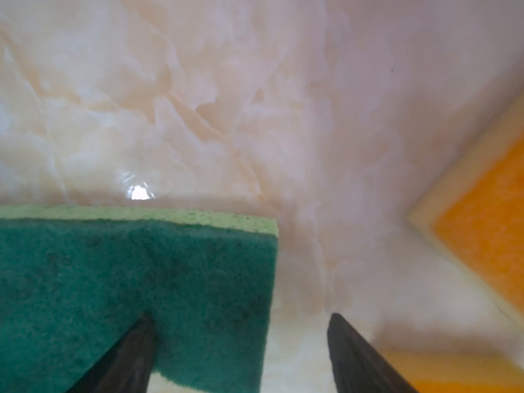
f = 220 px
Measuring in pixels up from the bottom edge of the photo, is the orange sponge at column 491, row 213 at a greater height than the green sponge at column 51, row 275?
yes

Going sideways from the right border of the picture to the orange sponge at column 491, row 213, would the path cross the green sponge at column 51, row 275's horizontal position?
no

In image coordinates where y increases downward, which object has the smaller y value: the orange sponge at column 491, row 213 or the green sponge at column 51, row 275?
the orange sponge

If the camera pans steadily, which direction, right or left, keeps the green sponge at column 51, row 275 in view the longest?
left

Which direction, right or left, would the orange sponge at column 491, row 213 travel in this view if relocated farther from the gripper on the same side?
right

